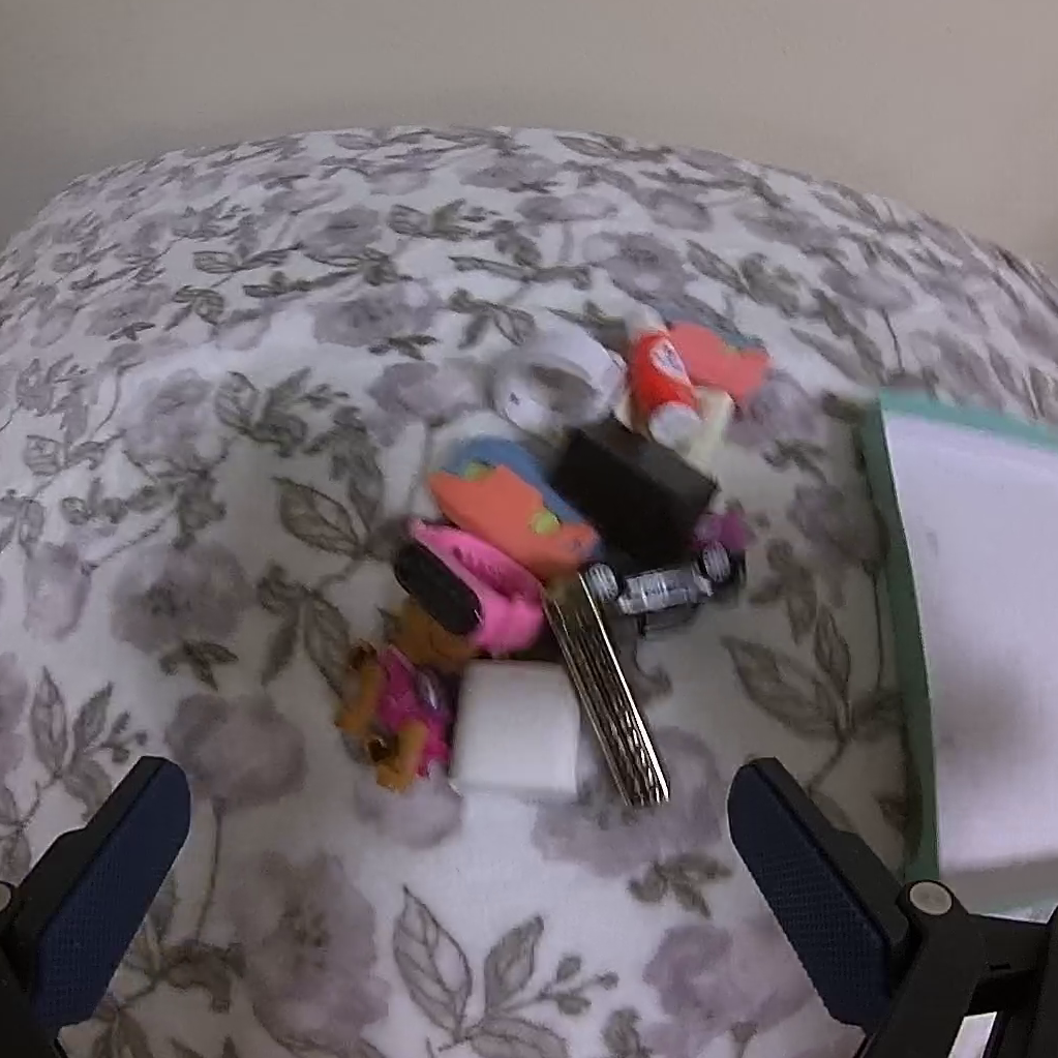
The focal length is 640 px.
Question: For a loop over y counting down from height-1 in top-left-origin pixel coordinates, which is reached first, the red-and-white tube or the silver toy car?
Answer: the silver toy car

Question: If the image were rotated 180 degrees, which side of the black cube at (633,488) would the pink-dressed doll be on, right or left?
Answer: right

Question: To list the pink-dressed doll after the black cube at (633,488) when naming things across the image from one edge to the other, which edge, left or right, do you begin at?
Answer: right

